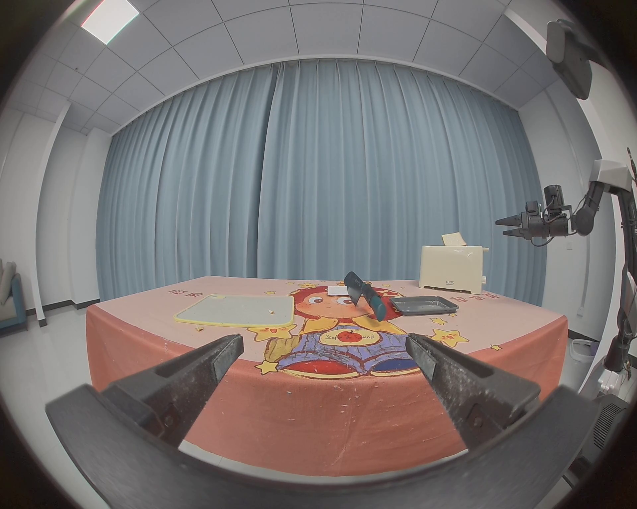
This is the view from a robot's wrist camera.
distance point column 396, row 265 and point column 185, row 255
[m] 1.764 m
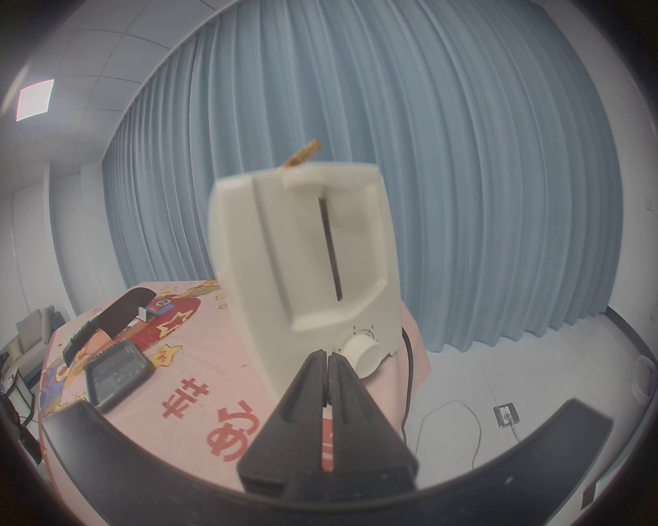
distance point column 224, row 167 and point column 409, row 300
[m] 1.301 m
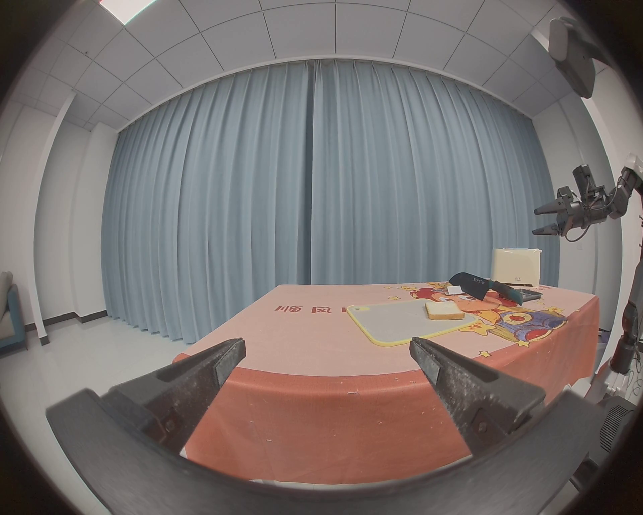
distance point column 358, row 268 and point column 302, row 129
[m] 1.159 m
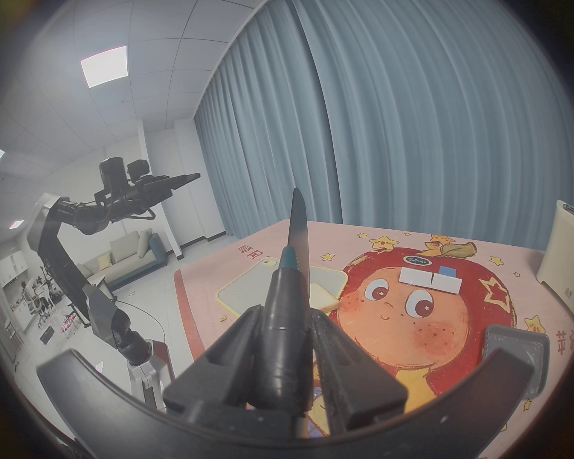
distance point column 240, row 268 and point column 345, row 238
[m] 0.334 m
